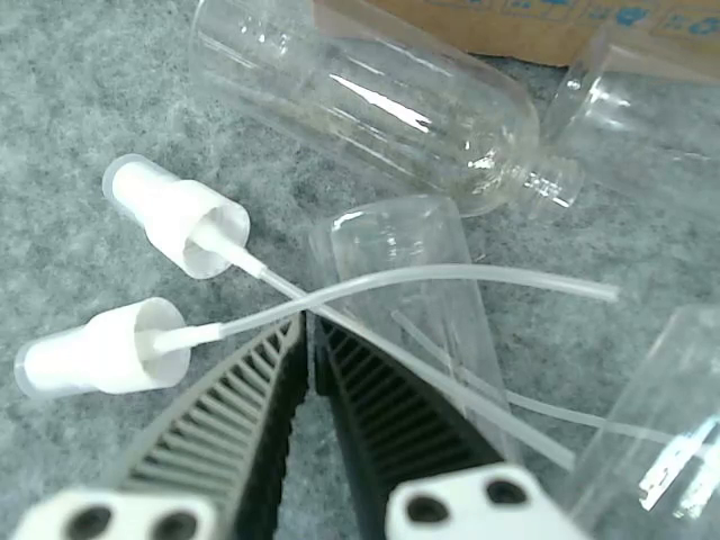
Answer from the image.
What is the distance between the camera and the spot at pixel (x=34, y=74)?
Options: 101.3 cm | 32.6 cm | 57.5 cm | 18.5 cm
18.5 cm
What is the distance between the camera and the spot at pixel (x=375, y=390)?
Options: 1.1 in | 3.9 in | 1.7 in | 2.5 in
3.9 in
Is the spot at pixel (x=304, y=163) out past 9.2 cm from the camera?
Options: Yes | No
Yes
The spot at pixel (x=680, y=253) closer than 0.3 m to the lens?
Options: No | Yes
Yes
